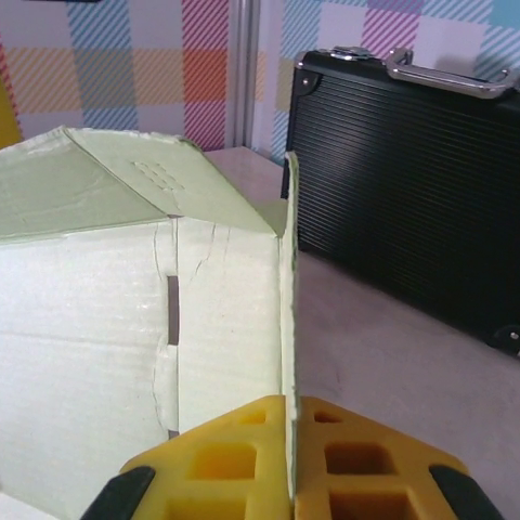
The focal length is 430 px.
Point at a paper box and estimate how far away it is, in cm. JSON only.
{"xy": [119, 286], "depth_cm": 13.2}
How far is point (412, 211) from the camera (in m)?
0.38
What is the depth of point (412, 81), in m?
0.34
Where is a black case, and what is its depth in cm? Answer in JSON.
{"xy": [476, 206], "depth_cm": 34.2}
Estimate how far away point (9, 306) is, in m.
0.17
